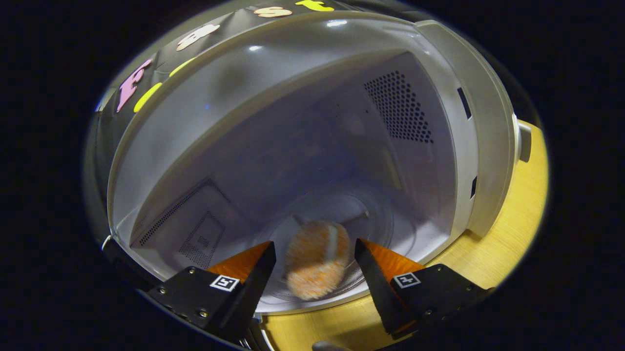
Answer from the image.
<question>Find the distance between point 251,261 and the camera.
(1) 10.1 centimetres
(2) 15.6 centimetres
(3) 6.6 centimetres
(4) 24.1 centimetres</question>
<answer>1</answer>
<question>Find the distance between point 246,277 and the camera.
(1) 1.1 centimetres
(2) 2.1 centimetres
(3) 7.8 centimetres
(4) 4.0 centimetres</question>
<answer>3</answer>
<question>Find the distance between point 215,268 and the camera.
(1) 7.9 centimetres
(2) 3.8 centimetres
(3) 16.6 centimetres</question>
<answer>1</answer>
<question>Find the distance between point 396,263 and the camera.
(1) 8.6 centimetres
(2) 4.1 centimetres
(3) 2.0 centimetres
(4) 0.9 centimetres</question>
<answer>1</answer>
